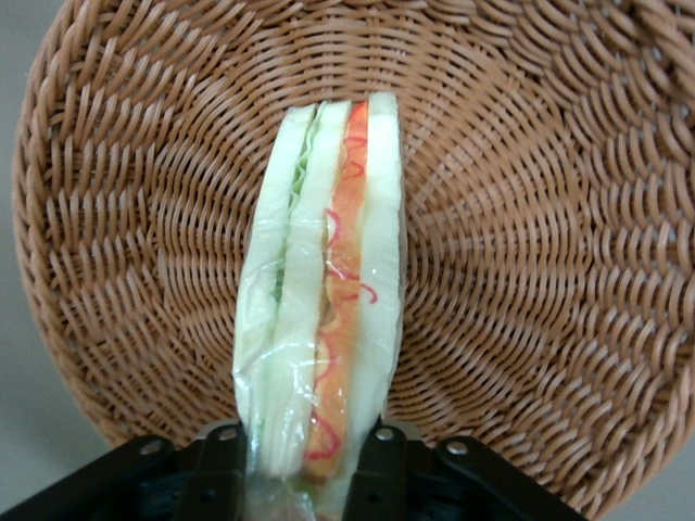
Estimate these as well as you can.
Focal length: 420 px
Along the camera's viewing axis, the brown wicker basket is 18.3 centimeters out.
